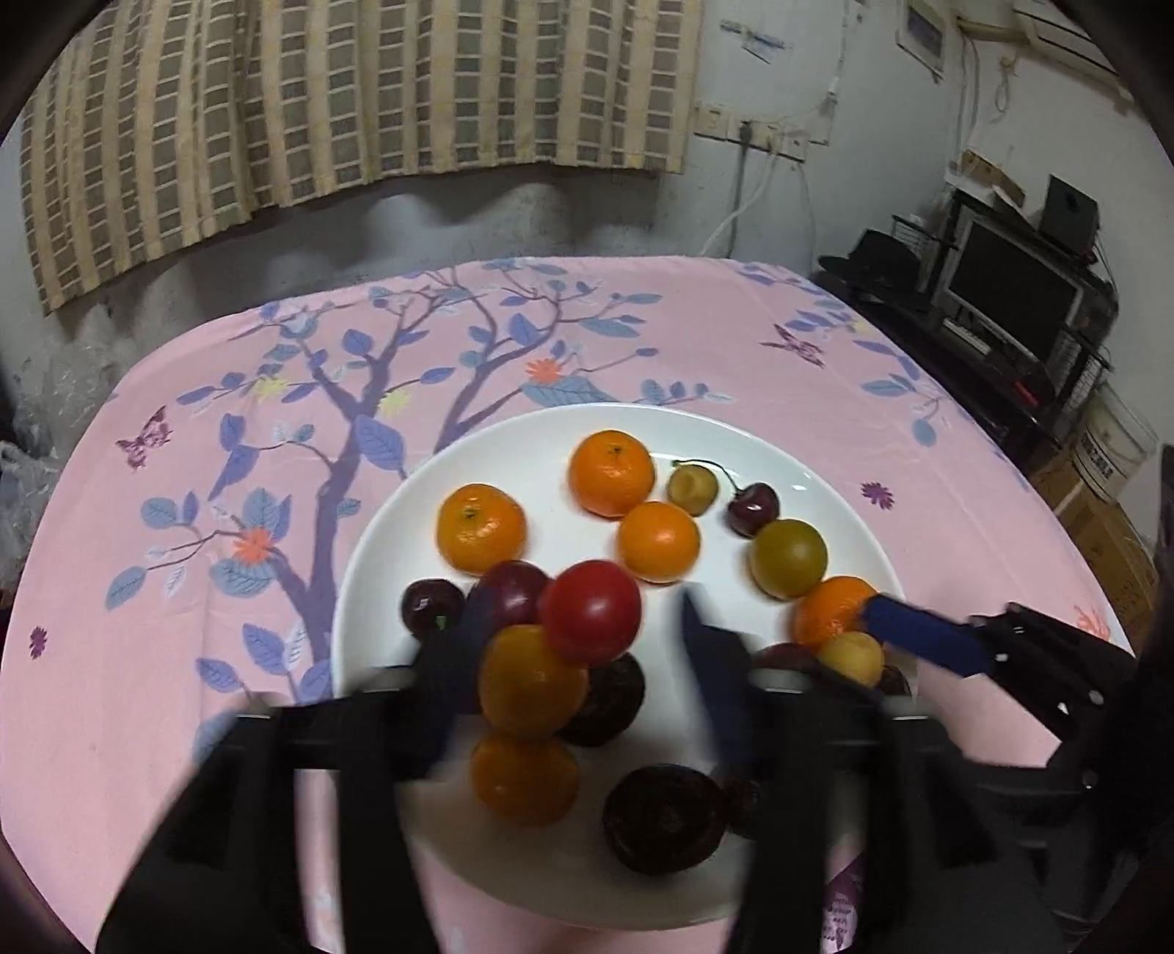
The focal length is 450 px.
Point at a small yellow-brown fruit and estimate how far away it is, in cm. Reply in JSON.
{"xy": [691, 489], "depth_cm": 23.1}
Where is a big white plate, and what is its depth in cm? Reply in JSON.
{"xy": [382, 558], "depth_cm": 18.6}
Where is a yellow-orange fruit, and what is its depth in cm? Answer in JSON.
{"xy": [530, 689], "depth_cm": 12.4}
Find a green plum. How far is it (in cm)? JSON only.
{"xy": [787, 558], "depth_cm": 18.8}
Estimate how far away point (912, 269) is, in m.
0.815
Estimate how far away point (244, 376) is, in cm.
30.3
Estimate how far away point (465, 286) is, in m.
0.411
